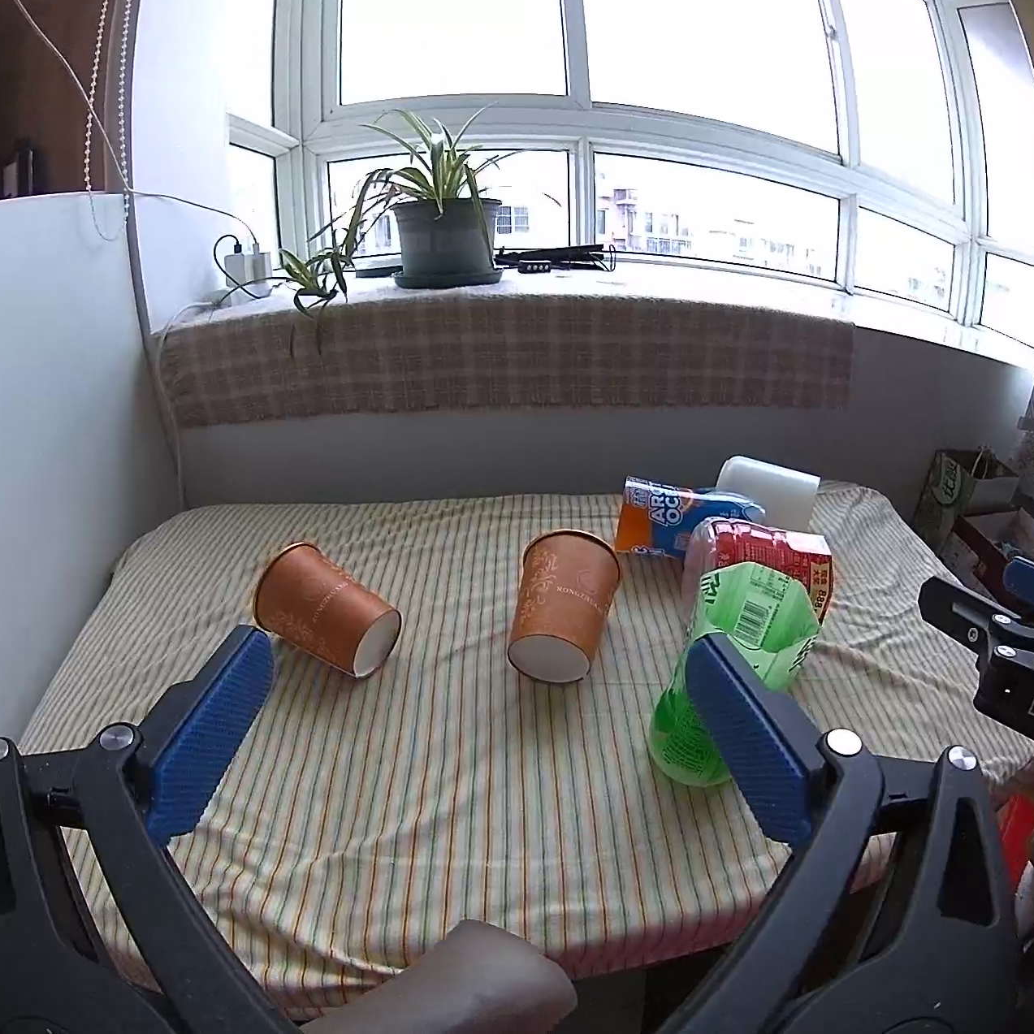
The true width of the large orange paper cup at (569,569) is 5.6 centimeters.
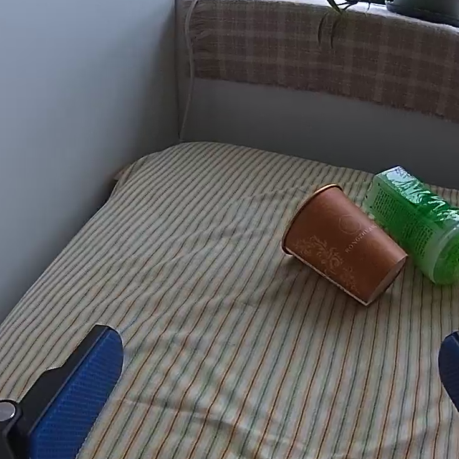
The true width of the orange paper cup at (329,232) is 5.7 centimeters.
